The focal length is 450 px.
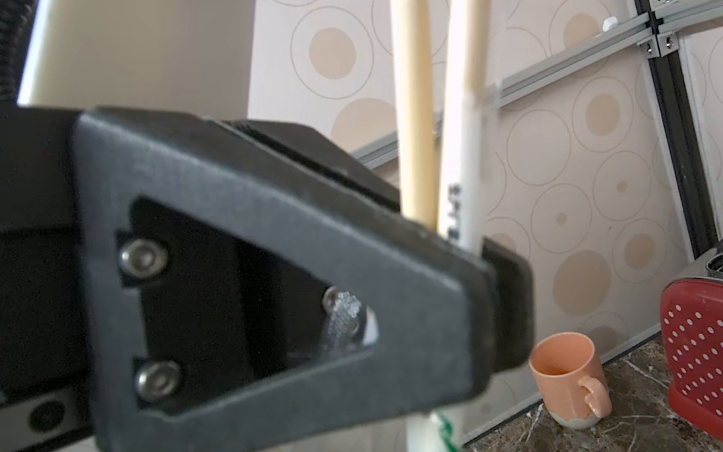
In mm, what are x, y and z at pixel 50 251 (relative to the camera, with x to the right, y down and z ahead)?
(-57, 5, 94)

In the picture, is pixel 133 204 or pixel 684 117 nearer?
pixel 133 204

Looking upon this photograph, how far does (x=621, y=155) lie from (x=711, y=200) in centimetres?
16.3

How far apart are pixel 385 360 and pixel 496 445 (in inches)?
25.50

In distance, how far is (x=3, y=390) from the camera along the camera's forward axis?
93 mm

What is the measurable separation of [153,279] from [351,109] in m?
0.543

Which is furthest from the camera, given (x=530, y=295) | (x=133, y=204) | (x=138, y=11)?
(x=138, y=11)

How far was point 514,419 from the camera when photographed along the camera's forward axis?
0.636 m

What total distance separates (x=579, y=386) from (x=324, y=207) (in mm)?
573

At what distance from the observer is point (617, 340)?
2.315ft

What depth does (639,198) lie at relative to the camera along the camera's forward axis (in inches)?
26.05

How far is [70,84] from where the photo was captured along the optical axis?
0.108 metres

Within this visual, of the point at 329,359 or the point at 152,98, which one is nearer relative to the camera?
the point at 329,359

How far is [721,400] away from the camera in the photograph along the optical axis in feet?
1.362

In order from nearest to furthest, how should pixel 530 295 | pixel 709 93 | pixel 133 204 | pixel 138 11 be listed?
pixel 530 295, pixel 133 204, pixel 138 11, pixel 709 93

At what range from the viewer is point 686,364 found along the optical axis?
0.448m

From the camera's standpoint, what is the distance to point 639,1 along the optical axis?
587 mm

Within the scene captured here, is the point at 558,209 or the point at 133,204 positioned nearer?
the point at 133,204

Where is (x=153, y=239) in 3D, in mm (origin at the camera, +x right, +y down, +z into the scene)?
(-36, 2, 88)

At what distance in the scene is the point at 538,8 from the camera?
0.597m

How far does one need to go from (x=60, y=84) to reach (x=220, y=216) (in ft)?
0.188

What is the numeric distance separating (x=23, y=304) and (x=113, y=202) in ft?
0.084

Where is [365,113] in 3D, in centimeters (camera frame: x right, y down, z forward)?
(1.0, -14.0, 61.1)
